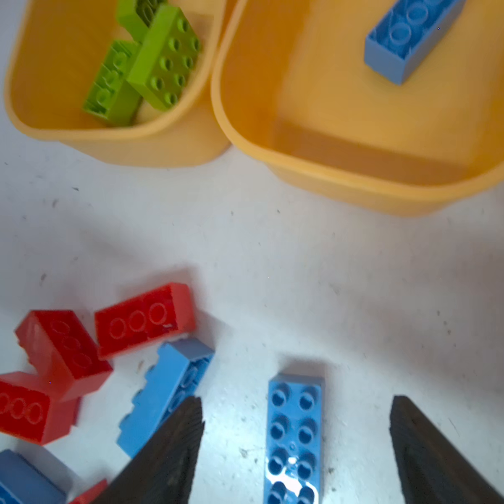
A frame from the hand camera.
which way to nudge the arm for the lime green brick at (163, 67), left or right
left
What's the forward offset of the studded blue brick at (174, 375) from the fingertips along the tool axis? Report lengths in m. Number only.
0.06
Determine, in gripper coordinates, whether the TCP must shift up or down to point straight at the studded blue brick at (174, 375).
down
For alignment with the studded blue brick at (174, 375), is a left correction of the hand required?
yes
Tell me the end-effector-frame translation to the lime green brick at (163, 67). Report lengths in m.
left by 0.09, up by 0.11, forward by 0.19
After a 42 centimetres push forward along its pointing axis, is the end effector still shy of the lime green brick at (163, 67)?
no
